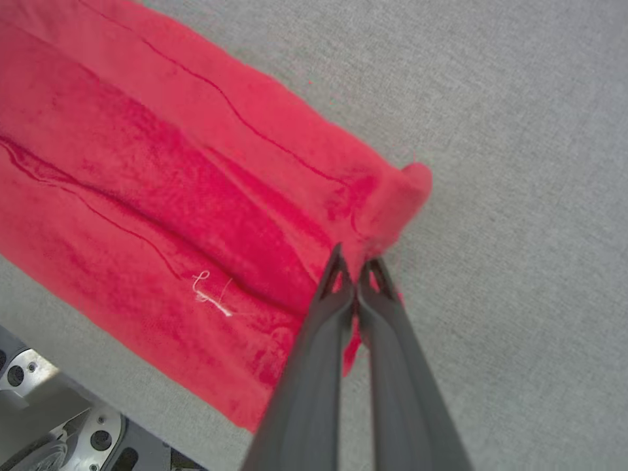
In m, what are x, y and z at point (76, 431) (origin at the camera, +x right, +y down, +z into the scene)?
(-0.290, 0.240, 0.412)

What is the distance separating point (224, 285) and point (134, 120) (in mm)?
117

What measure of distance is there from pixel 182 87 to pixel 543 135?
0.221 metres

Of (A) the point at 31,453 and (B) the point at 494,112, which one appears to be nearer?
(B) the point at 494,112

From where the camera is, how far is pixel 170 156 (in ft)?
0.664

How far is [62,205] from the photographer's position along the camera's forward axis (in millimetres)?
204

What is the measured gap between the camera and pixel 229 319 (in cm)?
18.4

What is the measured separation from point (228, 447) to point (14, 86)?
0.267 metres

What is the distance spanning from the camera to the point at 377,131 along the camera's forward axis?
191 mm

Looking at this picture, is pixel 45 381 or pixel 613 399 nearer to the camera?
pixel 613 399

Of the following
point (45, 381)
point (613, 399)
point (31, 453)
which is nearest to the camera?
point (613, 399)

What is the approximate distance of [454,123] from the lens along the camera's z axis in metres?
0.187

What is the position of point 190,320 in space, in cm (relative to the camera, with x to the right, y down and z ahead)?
(-7.0, 4.8, 19.1)

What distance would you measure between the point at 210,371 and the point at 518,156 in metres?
0.223

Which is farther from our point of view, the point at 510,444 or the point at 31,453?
the point at 31,453

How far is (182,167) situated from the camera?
201 mm

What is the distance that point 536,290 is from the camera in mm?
180

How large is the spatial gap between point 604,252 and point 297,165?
0.637 ft

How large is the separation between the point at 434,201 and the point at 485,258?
0.046 meters

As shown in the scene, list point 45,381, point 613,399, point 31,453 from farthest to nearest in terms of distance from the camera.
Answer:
point 45,381 → point 31,453 → point 613,399

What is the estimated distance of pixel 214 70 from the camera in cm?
19.3

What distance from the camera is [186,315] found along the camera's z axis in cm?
19.2

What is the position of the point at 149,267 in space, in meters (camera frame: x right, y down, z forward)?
(-0.094, 0.018, 0.195)
